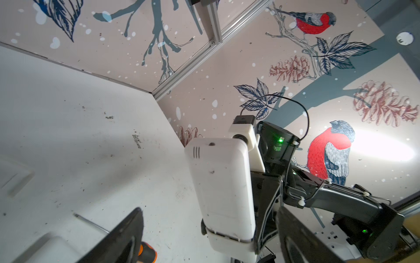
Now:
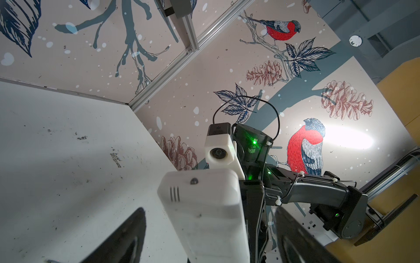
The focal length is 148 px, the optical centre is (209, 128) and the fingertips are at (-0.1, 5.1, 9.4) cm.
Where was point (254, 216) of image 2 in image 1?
[266, 202]
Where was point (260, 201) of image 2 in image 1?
[274, 191]
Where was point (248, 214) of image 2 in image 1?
[260, 200]
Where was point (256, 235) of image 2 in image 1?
[264, 218]
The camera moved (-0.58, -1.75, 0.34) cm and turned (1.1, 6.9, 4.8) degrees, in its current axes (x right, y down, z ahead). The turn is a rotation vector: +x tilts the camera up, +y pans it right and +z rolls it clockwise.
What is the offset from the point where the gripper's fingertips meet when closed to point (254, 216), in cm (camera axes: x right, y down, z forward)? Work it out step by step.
Same point in image 1: (266, 202)
Lens distortion: small
Without the rotation = (266, 202) rotated by (-1.1, -6.9, -4.8) degrees = (253, 198)
Disparity in y = 198 - 216 = -18 px
Pixels from centre = 198 - 128 = 70 px
Depth = (focal length × move down - pixels from centre × move ahead) / disparity = (148 × (-1.75) - 70 × 0.34) / (-18) = (-259 - 23.8) / (-18) = -282.8 / (-18) = 15.7 cm
Right of the camera ≈ 4.9 cm
Down from the camera ≈ 8.7 cm
From the fingertips = (right, down, depth) - fingertips = (4.9, 8.7, 15.7) - (-0.1, 5.1, 9.4) = (5.0, 3.6, 6.3) cm
Would closing now pinch that exact spot? no
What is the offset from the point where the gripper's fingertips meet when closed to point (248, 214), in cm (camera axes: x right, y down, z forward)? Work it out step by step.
Same point in image 1: (260, 200)
Lens distortion: small
Without the rotation = (260, 200) rotated by (-1.1, -6.9, -4.8) degrees = (247, 197)
Disparity in y = 197 - 214 = -17 px
Pixels from centre = 197 - 128 = 69 px
Depth = (focal length × move down - pixels from centre × move ahead) / disparity = (148 × (-1.75) - 69 × 0.34) / (-17) = (-259 - 23.46) / (-17) = -282.46 / (-17) = 16.6 cm
Right of the camera ≈ 4.4 cm
Down from the camera ≈ 9.0 cm
From the fingertips = (right, down, depth) - fingertips = (4.4, 9.0, 16.6) - (-0.1, 5.1, 9.4) = (4.5, 3.9, 7.2) cm
Would closing now pinch that exact spot? no
